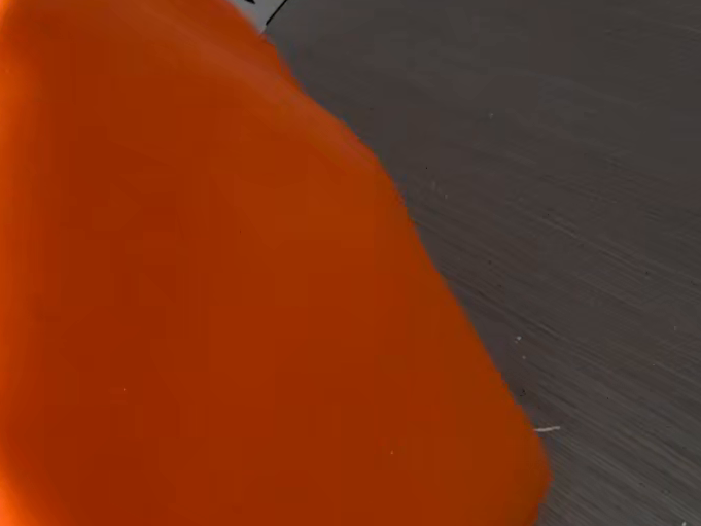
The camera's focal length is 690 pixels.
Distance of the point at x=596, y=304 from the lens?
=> 17.4 in
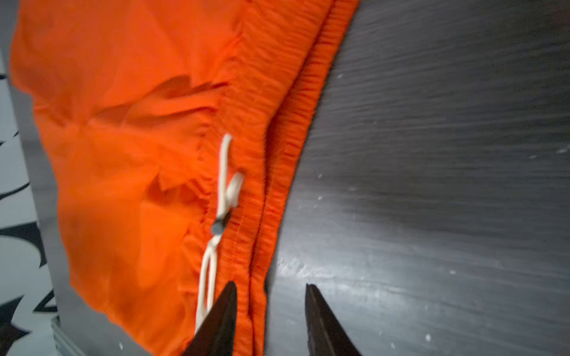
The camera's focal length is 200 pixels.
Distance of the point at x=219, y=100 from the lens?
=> 5.4 in
